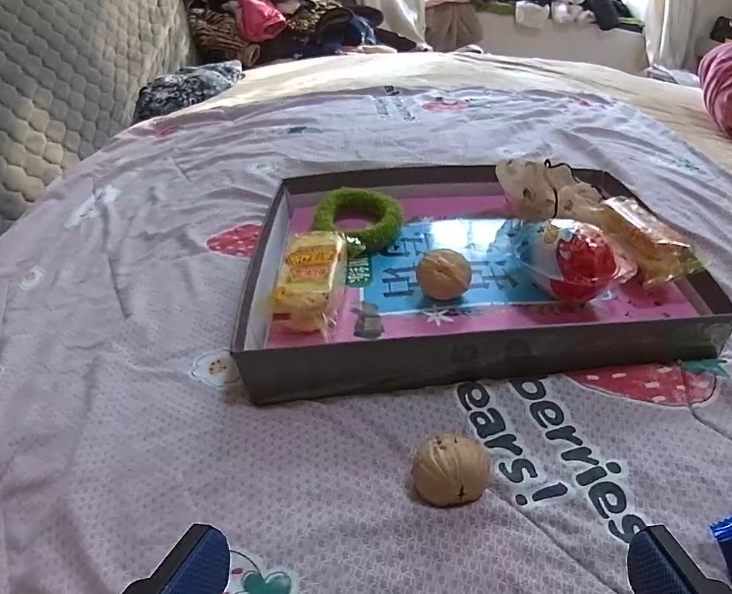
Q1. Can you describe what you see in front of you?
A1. I see a bed with a strawberry-print sheet, where a shallow box holds a walnut, a fuzzy green ring, some wrapped snacks and a red and white egg-shaped item, with another walnut lying in front of it.

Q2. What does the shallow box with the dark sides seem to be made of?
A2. It looks like it's made of cardboard.

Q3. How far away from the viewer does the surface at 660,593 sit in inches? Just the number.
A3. 2.9

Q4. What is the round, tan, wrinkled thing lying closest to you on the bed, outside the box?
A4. A walnut in its shell.

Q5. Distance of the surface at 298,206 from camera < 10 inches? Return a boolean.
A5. false

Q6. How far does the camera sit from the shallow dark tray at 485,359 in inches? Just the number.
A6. 9.6

